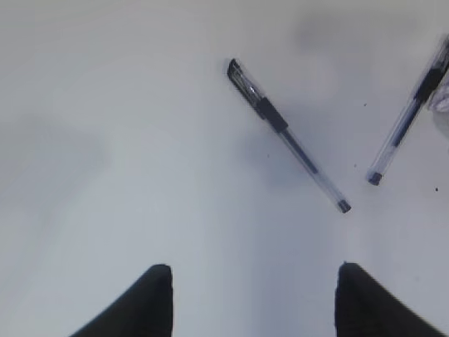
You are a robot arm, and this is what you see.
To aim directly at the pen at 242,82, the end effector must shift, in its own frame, up.
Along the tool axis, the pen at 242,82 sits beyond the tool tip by 23.2 centimeters.
